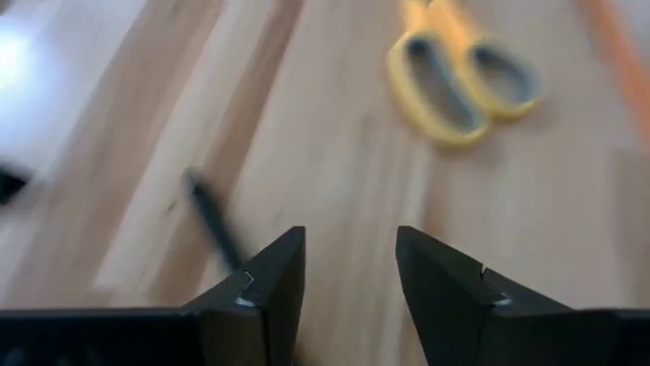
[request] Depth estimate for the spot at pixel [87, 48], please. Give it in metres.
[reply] 0.181 m
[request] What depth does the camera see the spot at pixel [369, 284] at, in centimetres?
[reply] 14.9 cm
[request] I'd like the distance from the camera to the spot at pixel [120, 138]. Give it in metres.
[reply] 0.166 m
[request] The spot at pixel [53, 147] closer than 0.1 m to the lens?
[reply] nope
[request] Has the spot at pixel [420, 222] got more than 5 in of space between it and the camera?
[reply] yep
